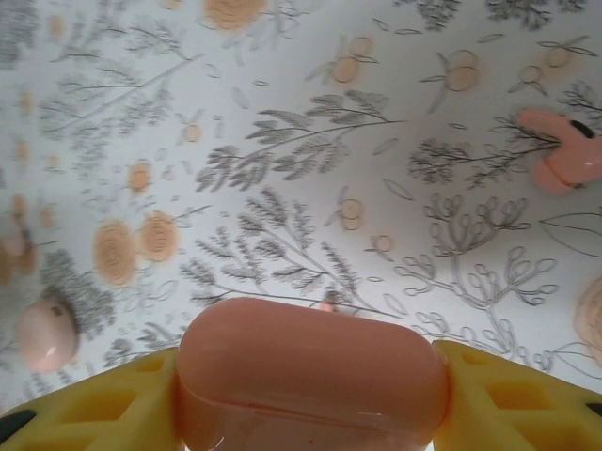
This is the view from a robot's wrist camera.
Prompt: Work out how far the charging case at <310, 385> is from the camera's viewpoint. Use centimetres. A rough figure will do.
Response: That's 7 centimetres.

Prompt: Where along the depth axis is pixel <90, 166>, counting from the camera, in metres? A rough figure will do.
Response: The camera is 0.24 metres from pixel <90, 166>.

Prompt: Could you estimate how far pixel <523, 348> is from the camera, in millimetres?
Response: Around 132 millimetres.

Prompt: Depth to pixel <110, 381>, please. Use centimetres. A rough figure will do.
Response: It's 7 centimetres away.

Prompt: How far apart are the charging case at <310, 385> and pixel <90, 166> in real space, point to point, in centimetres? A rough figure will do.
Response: I'd say 23 centimetres.

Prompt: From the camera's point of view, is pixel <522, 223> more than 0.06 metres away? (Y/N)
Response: Y

